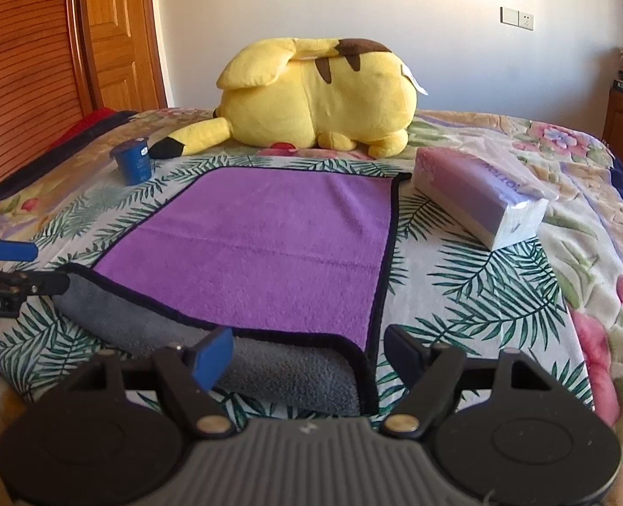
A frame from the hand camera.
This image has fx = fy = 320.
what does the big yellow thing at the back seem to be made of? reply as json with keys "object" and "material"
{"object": "yellow stuffed toy", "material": "soft plush fabric"}

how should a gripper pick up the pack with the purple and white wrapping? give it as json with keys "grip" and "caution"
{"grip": "hold it gently by its two long sides", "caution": "don't squeeze hard, the soft pack could crush or tear"}

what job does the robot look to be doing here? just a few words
folding or unfolding a cloth

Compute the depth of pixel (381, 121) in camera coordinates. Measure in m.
about 0.494 m

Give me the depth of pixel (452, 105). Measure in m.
about 1.263 m

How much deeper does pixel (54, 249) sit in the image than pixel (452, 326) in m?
about 0.101 m

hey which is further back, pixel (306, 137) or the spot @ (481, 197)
pixel (306, 137)

